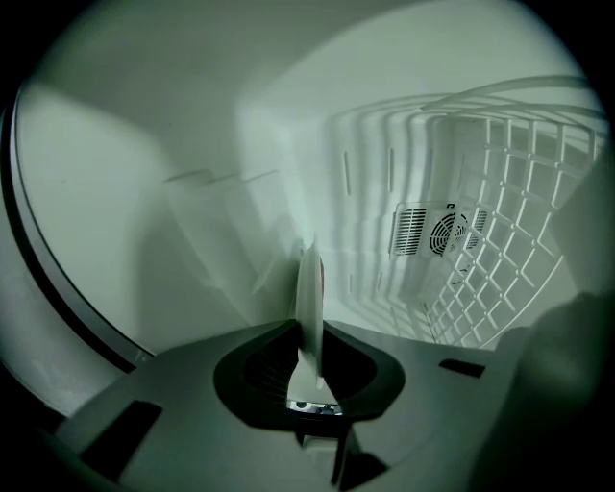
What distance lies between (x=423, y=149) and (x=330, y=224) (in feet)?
0.542

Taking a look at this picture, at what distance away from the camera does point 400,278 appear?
0.262 metres

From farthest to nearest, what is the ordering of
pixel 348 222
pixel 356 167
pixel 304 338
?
pixel 348 222
pixel 356 167
pixel 304 338

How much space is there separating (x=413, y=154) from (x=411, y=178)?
32 mm

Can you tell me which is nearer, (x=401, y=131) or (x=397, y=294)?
(x=401, y=131)

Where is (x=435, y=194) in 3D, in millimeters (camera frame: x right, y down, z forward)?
(186, -77, 164)

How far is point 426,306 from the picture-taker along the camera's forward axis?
0.251 metres

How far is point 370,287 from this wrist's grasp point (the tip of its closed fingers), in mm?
218

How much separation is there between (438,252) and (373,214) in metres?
0.146

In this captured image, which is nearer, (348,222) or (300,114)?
(300,114)

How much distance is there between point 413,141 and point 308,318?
226 mm

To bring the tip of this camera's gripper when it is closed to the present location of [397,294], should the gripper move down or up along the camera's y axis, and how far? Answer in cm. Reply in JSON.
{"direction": "down", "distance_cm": 5.2}

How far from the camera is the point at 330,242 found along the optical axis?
23.3 centimetres

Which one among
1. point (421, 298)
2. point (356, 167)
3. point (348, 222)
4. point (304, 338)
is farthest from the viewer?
point (421, 298)

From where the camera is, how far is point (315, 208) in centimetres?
20.1

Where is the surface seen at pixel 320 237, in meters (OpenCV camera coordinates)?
(0.021, -0.015, 0.230)

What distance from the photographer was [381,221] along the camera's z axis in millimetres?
203

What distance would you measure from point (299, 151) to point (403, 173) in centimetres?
13.6

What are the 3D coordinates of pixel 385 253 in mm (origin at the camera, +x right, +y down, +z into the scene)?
(136, 10, 234)

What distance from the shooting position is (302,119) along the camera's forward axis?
0.431 feet

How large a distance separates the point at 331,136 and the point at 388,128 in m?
0.071

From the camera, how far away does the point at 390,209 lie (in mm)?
190

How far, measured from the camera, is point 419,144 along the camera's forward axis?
13.3 centimetres

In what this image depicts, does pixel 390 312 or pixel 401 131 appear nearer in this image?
pixel 401 131

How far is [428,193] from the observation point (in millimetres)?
166

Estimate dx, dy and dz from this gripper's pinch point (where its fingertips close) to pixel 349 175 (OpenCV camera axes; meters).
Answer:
(0.046, -0.146, 0.061)
